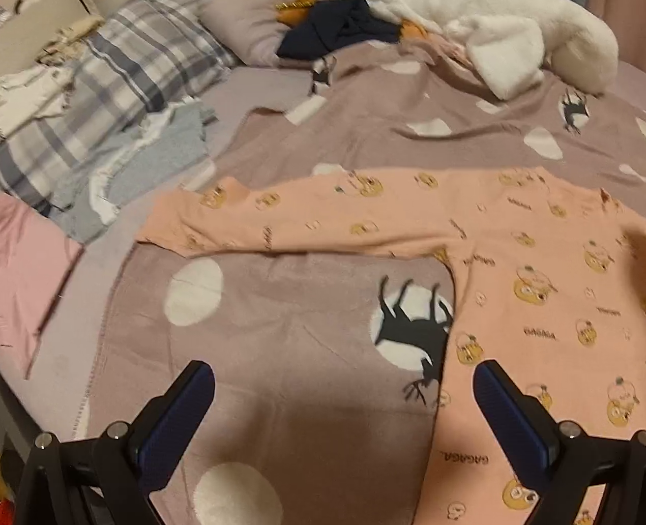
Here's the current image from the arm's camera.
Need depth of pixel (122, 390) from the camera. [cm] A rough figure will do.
21 cm.
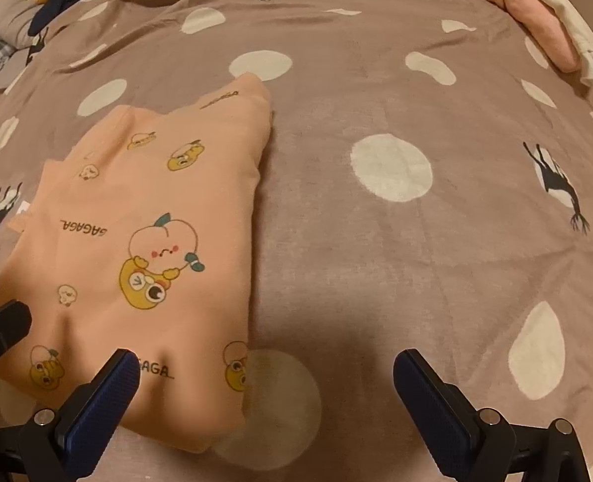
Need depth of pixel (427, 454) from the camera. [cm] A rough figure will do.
13 cm.
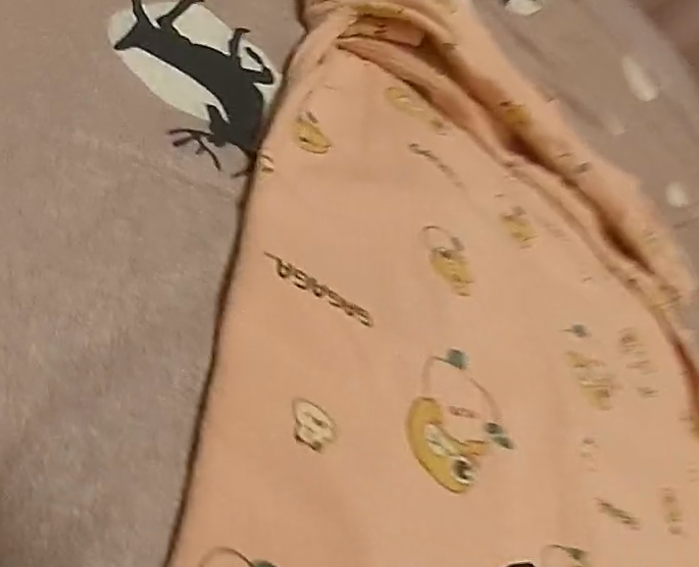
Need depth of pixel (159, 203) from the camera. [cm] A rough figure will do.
15 cm.
